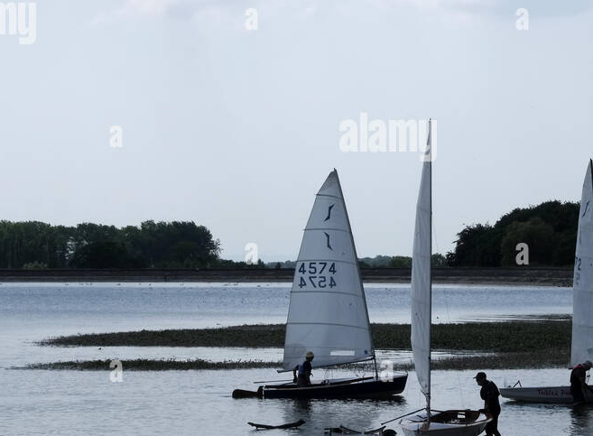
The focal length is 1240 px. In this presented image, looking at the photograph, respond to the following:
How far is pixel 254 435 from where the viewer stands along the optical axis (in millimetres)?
34093

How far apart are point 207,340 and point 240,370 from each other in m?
19.5

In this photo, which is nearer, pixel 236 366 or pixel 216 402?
pixel 216 402

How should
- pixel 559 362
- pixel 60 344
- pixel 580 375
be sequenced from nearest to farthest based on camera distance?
1. pixel 580 375
2. pixel 559 362
3. pixel 60 344

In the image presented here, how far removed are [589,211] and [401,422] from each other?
10806 mm

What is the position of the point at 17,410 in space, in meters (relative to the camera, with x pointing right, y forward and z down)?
(-9.33, 42.62, 6.44)

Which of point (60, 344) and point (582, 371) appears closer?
point (582, 371)

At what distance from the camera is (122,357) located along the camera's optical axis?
63789 mm

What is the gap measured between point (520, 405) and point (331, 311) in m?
8.25

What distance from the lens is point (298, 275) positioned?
44325mm

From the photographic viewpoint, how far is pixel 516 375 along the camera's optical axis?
48022 millimetres

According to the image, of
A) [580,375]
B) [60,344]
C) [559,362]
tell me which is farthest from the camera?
[60,344]

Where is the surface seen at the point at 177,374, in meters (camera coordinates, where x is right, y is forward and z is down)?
(-5.02, 53.25, 6.61)

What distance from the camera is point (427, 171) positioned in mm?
29501

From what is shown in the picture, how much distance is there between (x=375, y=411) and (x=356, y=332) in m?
4.99

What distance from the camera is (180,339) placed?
73963 millimetres

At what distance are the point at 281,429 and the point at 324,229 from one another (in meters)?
9.98

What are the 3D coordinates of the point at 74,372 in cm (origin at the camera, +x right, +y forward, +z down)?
(-983, 5618, 685)

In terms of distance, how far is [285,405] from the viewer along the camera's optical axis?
4059 cm

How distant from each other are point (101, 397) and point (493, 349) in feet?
73.0

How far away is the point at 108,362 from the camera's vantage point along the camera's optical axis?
59.8 meters

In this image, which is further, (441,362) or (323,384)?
(441,362)

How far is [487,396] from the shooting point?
29701mm
